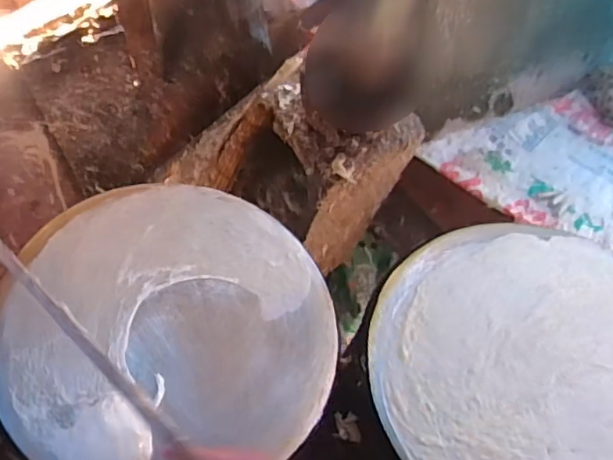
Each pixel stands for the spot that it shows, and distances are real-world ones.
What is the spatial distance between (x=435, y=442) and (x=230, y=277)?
0.895 ft

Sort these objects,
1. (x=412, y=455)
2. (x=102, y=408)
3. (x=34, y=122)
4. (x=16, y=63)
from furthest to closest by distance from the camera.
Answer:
1. (x=34, y=122)
2. (x=16, y=63)
3. (x=412, y=455)
4. (x=102, y=408)

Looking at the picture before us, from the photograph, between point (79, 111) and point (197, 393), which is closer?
point (197, 393)

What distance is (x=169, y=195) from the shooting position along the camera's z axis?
2.223 ft

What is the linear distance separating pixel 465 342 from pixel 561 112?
23.45 inches

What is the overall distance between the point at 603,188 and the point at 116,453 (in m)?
0.844

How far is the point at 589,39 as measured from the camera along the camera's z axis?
1045 millimetres

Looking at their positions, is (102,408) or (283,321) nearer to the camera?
(102,408)

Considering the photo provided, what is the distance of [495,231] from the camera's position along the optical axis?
2.435 feet

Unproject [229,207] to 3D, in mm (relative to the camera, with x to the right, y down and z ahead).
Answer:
(-98, -26, 684)

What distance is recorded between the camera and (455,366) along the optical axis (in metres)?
0.608

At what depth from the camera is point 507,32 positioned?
0.957 meters

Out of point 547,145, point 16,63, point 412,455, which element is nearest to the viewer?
point 412,455

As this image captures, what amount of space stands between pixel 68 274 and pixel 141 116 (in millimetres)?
408

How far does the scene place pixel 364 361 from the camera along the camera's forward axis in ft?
2.020

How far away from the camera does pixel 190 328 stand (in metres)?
0.574

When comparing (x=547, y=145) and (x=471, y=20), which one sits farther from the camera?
(x=547, y=145)

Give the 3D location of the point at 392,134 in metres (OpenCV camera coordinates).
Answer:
(0.113, -0.131, 0.859)

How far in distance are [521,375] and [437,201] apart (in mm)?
467

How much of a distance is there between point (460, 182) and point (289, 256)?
16.14 inches

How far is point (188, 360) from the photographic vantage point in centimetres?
55.2

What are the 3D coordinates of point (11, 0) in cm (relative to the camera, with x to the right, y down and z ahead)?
(-35.4, -27.4, 64.3)

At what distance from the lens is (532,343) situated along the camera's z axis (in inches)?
24.98
